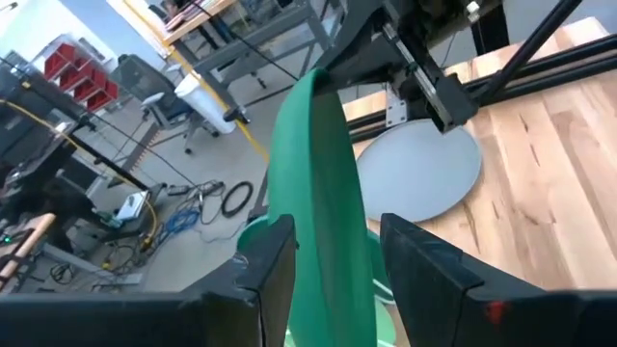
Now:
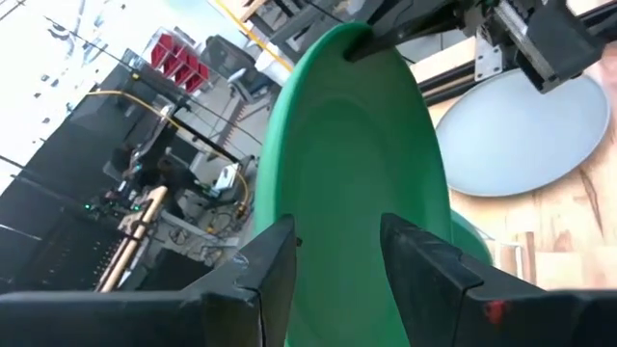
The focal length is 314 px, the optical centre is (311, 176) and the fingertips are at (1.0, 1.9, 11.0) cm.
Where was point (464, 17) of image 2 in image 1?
[394, 76]
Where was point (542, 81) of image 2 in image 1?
[443, 125]
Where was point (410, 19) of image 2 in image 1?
[357, 71]
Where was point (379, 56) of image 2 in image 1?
[324, 98]
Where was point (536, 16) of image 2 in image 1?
[440, 82]
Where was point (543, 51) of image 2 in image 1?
[445, 105]
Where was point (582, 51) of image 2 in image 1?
[467, 108]
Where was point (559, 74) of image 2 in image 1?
[455, 121]
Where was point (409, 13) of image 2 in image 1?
[357, 67]
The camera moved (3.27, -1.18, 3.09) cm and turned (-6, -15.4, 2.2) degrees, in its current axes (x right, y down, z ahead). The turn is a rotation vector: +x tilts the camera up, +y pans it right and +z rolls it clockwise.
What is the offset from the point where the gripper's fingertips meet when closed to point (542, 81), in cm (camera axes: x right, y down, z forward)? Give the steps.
Match in image 1: (443, 125)
Lens distortion: small, but there's too little parallax to triangulate reliably
Estimated depth: about 17.8 cm
Right of the camera: about 13.3 cm
Down from the camera: about -5.5 cm
Offset = (right, down, depth) - fingertips = (13.3, -5.5, 17.8) - (1.0, 1.9, 11.0) = (12.3, -7.4, 6.8) cm
If I closed now, would that point be between the fingertips? no
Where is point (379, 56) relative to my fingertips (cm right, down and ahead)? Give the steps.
Match in image 1: (324, 98)
Lens distortion: small
Corrected for the turn = (324, 98) rotated by (6, 15.4, -2.2) degrees = (410, 55)
Parallax in x = 410 - 379 = 31 px
Pixels from centre = 410 - 311 = 99 px
Depth = (focal length * move right - pixels from centre * move ahead) / parallax = (314 * 3.27 - 99 * 3.09) / 31 = (1026.78 - 305.91) / 31 = 720.87 / 31 = 23.3 cm
Right of the camera = (x - centre x) * depth / focal length = (379 - 311) * 23.3 / 314 = 5.0 cm
Down from the camera = (y - centre y) * depth / focal length = (56 - 176) * 23.3 / 314 = -8.9 cm
Offset = (right, down, depth) - fingertips = (5.0, -8.9, 23.3) - (1.0, 1.9, 11.0) = (4.0, -10.8, 12.3) cm
If I closed now, would that point be between the fingertips? no
